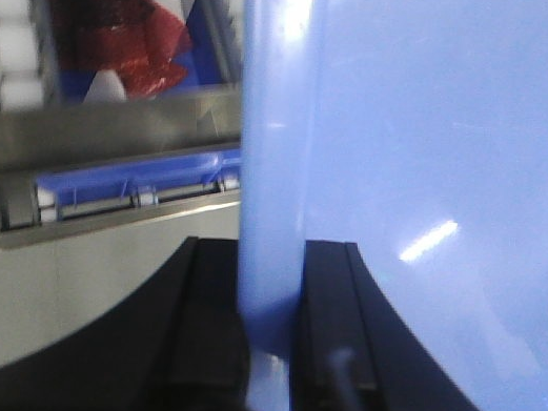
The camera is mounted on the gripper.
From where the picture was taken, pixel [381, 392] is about 7.0cm away.
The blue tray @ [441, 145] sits 16.0cm from the camera.
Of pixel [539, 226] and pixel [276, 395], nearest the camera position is pixel [276, 395].
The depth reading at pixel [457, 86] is 15.3cm.
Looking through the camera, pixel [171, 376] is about 7.7cm away.
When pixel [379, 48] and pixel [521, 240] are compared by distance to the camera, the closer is pixel [379, 48].
